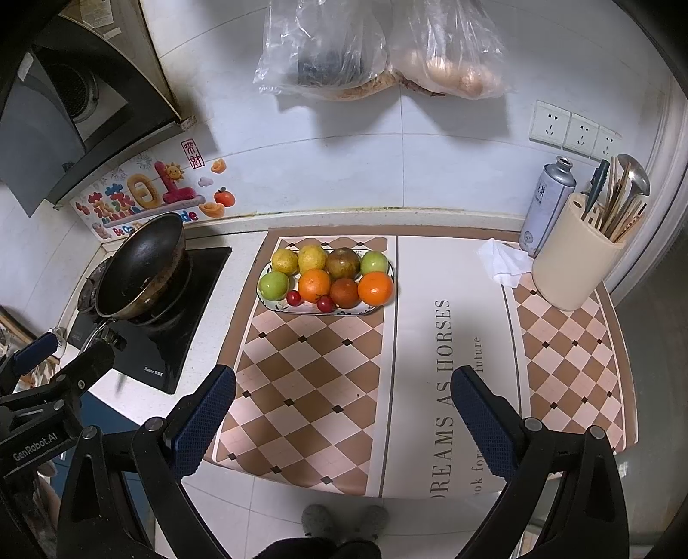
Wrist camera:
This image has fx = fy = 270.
Between the spot at pixel (170, 118) and the white tissue @ (505, 262), how much farther out is the latter, in centimeters? Roughly 15.7 cm.
the spot at pixel (181, 341) or the spot at pixel (367, 412) nearer to camera The spot at pixel (367, 412) sits closer.
Using depth, how far is the grey can @ (546, 207) from the spot at pixel (181, 341), in centimeters? Around 82.4 cm.
Guess how far the spot at pixel (450, 270) is from the lens. In centimeters, please. 51.3 cm from the camera.
In this picture, how far from the camera is the grey can @ (546, 207), in centimeters? About 39.7 cm.
How far do you reckon the white tissue @ (505, 262) is from the spot at pixel (222, 305), in centimeters? I get 62.7 cm.
